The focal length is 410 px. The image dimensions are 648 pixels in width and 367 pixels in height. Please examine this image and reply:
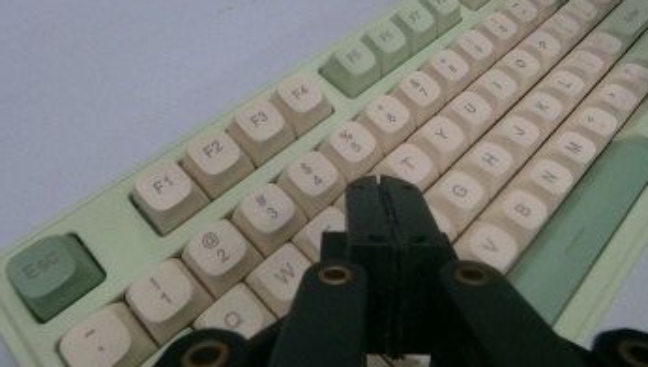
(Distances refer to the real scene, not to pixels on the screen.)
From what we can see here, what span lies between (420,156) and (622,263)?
0.077 metres

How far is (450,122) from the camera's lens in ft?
0.497

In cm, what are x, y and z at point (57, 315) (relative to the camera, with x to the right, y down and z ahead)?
(-7.4, 3.7, 11.4)

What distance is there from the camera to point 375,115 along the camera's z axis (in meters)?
0.148

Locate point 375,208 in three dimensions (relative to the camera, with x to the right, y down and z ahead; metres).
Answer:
(0.011, 0.005, 0.086)

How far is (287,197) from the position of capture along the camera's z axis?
12.9 cm

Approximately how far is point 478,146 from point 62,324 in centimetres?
14.3

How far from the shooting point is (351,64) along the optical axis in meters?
0.158

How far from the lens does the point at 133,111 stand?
0.193 m

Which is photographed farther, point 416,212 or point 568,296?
point 568,296

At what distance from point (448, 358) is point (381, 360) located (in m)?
0.036

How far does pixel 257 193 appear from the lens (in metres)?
0.129

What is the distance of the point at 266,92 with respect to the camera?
0.158m

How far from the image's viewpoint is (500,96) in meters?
0.160

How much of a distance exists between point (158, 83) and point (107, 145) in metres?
0.041

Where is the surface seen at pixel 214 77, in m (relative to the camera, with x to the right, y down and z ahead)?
(-0.055, -0.053, 0.206)

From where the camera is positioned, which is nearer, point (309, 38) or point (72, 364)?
point (72, 364)

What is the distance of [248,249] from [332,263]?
2.08 inches

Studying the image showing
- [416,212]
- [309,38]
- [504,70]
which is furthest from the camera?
[309,38]

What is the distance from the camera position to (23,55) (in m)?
0.212

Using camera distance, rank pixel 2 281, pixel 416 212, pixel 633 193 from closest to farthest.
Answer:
pixel 416 212 → pixel 2 281 → pixel 633 193

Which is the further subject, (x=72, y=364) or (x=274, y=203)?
(x=274, y=203)

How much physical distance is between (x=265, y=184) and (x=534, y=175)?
9.4cm
